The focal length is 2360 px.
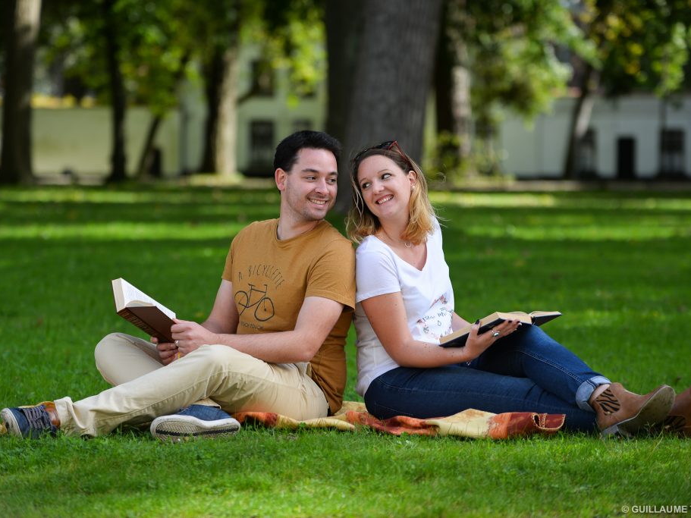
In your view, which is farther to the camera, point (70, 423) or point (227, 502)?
point (70, 423)

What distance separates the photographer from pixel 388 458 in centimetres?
983

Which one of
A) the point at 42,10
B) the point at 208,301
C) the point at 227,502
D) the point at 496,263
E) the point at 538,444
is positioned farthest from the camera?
the point at 42,10

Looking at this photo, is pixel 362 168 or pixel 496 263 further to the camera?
pixel 496 263

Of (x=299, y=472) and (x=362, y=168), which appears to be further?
(x=362, y=168)

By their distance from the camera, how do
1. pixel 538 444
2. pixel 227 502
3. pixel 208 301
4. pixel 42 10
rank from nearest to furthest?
pixel 227 502 → pixel 538 444 → pixel 208 301 → pixel 42 10

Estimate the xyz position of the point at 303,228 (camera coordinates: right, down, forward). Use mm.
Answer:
(-203, -145, 11288)

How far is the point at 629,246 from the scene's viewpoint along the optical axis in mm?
34545

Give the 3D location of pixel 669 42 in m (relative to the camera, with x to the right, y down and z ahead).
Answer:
(7.92, -5.31, 57.75)

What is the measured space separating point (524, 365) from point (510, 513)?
2946mm

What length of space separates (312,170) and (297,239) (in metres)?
0.37

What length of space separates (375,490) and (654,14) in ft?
148

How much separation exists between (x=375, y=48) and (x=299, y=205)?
24.3 m

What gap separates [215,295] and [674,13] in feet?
97.4

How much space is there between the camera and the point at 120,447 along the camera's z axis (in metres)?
10.1

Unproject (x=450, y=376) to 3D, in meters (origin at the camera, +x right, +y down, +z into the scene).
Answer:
(0.50, 0.56, 11.30)

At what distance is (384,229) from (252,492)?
111 inches

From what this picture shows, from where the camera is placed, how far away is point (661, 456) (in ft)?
32.7

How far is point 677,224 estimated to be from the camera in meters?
44.9

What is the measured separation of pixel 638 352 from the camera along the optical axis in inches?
667

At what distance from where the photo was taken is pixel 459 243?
34.3m

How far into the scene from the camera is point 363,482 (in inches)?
359

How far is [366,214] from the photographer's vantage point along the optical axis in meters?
11.5
